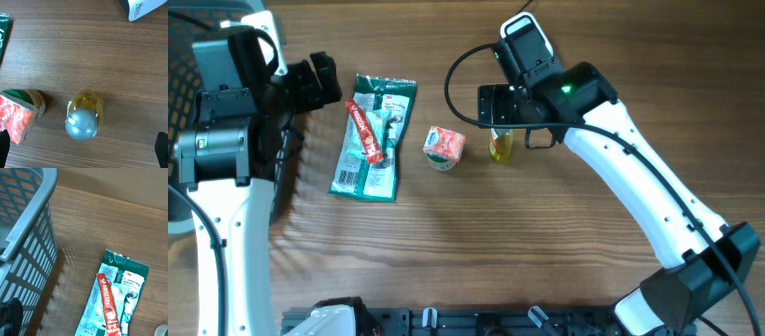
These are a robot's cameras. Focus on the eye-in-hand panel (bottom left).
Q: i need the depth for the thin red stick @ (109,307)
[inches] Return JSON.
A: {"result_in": 14.0}
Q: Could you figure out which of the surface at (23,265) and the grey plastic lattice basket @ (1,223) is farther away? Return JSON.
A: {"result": "grey plastic lattice basket @ (1,223)"}
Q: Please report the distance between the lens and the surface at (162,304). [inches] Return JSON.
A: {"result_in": 15.5}
